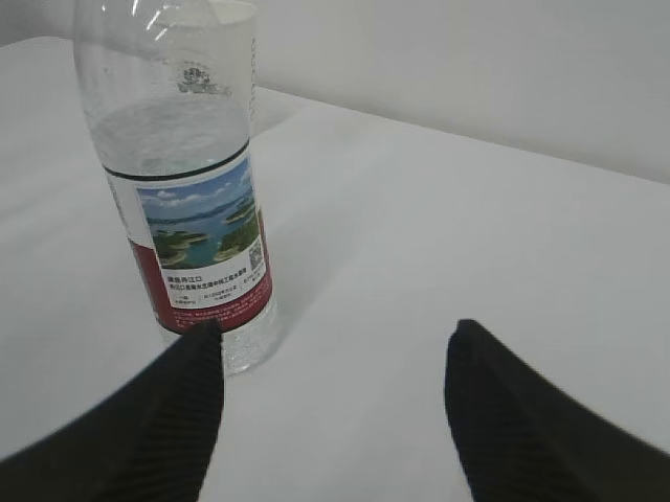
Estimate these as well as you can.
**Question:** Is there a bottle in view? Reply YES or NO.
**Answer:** YES

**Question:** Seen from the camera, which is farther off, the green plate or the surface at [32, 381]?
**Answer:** I can't find the green plate in this picture.

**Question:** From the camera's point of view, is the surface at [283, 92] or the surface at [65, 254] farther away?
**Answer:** The surface at [283, 92].

